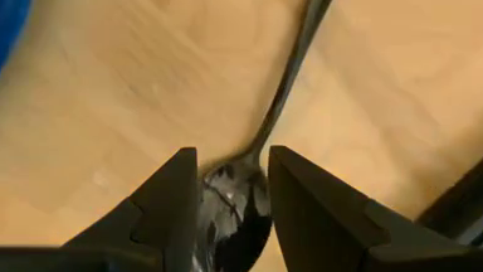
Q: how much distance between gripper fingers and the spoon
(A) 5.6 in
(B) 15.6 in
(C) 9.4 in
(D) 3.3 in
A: (D)
